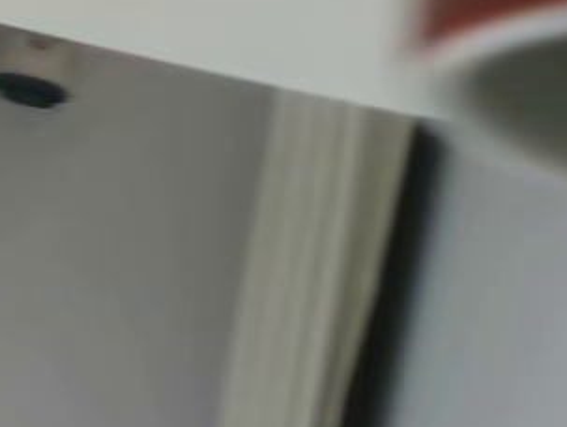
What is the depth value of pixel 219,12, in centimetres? 47.1
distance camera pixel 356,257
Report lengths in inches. 48.7
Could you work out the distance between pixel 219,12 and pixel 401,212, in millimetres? 852
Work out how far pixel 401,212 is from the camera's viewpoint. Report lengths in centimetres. 130.4
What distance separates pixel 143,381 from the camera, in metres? 1.471
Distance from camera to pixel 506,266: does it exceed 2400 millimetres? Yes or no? No.
